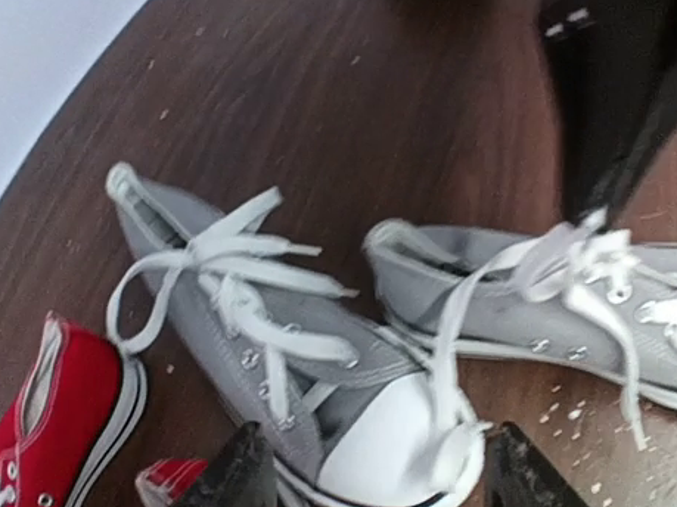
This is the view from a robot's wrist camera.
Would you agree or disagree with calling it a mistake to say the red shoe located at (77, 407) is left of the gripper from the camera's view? disagree
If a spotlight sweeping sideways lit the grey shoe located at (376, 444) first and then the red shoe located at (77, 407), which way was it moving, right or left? left
